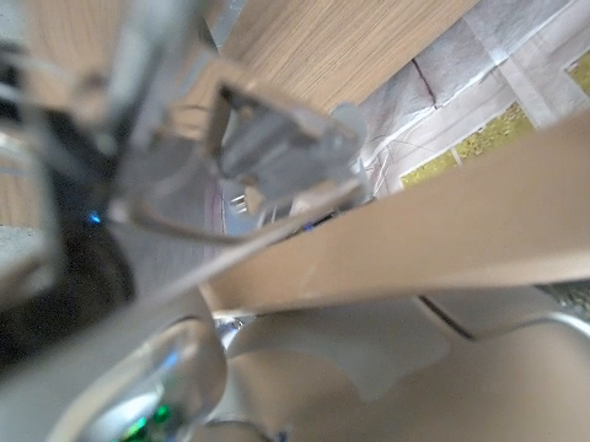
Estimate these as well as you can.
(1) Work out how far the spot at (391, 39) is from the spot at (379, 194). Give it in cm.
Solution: roughly 20.5 cm
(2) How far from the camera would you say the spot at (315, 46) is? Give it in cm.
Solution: roughly 37.9 cm
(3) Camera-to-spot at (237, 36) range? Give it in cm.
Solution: roughly 34.1 cm
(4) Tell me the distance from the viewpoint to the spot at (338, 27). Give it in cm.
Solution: roughly 36.4 cm
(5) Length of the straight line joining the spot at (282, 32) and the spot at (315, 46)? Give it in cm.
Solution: roughly 5.2 cm
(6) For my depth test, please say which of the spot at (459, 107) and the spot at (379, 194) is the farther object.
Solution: the spot at (379, 194)
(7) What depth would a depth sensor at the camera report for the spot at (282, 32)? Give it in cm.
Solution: roughly 35.1 cm
